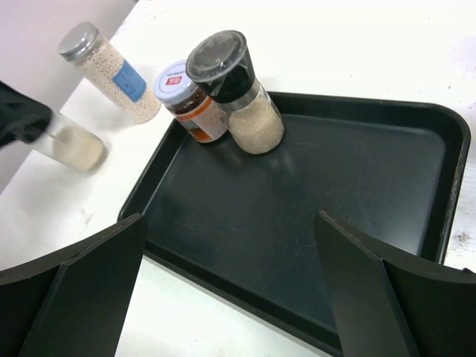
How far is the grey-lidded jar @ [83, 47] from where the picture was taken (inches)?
The grey-lidded jar @ [83, 47] lies at roughly 14.4 in from the camera.

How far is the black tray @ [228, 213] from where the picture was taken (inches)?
The black tray @ [228, 213] lies at roughly 13.3 in from the camera.

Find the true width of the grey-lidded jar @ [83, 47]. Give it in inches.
Measured across, the grey-lidded jar @ [83, 47] comes to 2.2 in.

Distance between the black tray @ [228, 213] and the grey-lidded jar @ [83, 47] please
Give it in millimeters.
Going straight from the black tray @ [228, 213] to the grey-lidded jar @ [83, 47] covers 277 mm.

